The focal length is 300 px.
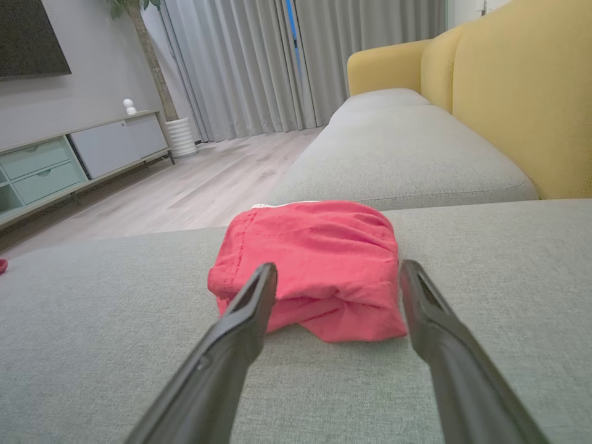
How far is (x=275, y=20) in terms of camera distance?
3293 mm

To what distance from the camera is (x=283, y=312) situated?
21.3 centimetres

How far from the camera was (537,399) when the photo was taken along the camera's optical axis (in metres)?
0.143

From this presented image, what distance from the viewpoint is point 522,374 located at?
0.515 feet

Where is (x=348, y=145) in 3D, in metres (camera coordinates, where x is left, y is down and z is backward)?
(-0.143, -0.205, -0.827)

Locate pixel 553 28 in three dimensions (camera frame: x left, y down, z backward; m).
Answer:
(-0.447, -0.342, -0.489)

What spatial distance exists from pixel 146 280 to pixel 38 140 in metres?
2.160

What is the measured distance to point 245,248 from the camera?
0.258 meters

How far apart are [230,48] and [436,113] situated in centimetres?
306.9

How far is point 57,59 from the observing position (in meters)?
2.384

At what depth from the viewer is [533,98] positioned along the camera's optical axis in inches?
21.89

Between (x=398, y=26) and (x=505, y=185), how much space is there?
319.1 cm

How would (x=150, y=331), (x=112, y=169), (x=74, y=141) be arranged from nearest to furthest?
1. (x=150, y=331)
2. (x=74, y=141)
3. (x=112, y=169)

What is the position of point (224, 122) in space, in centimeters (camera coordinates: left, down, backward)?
(84.1, -119.0, -389.1)

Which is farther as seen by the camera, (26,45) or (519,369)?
(26,45)

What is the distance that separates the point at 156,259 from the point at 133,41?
359.2 cm

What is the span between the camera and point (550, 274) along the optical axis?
0.733 feet

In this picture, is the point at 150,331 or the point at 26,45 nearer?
the point at 150,331

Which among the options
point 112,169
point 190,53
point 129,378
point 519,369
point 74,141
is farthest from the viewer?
point 190,53

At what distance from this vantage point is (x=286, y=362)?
0.204 metres

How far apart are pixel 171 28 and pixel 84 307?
13.395ft

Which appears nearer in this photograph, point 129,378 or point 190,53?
point 129,378

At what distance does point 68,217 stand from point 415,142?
223.1cm
